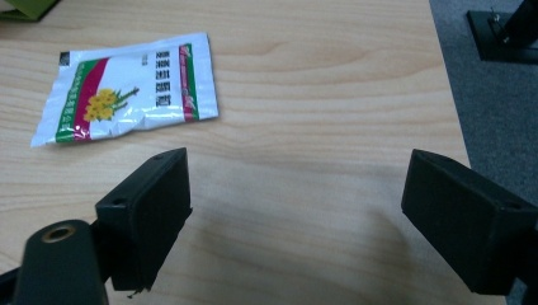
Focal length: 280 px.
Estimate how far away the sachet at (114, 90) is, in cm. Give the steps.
True size ~ 8.4 cm
Opposite edges: (46, 100), (213, 76)
Size in pixels = sqrt((213 - 46)**2 + (100 - 76)**2) = 169 px
Distance from the camera = focal length * true size / size in pixels = 280 * 8.4 / 169 = 13.9 cm
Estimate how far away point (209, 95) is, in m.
0.139
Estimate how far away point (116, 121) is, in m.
0.129
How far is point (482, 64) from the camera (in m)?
1.008
